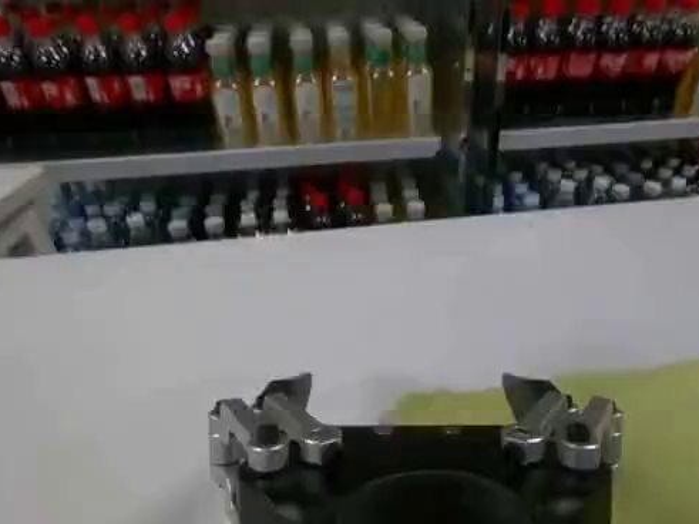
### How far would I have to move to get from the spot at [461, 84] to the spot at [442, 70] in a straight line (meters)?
around 0.091 m

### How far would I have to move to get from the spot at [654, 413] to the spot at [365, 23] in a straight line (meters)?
around 0.932 m

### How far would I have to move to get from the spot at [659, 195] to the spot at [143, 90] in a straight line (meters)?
around 1.131 m

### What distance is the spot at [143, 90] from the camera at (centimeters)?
around 87.1 cm

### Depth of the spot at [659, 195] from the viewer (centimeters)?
around 106.2 cm

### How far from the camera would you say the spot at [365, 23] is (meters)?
around 0.969 m

